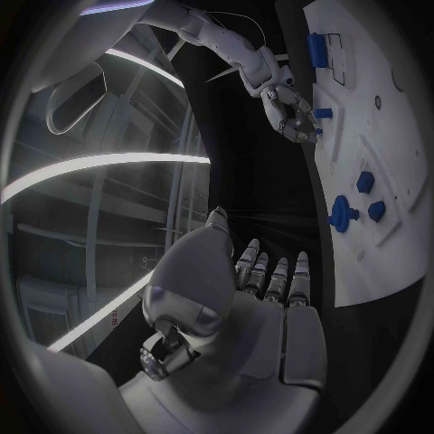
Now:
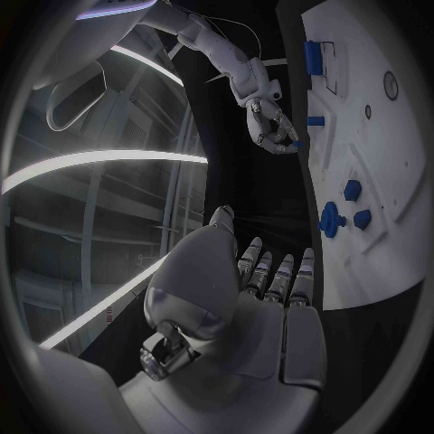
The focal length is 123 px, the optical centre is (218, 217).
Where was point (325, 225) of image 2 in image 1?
[337, 220]
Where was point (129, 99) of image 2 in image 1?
[130, 103]
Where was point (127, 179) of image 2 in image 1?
[130, 182]
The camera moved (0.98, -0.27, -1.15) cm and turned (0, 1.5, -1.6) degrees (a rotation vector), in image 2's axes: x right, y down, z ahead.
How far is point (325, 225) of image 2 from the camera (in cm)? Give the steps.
Same point in image 1: (337, 220)
Lens distortion: too large to triangulate
Estimated depth ≈ 18.6 cm
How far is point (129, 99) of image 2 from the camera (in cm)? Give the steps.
Same point in image 1: (130, 103)
Lens distortion: too large to triangulate
Estimated depth ≈ 173.9 cm
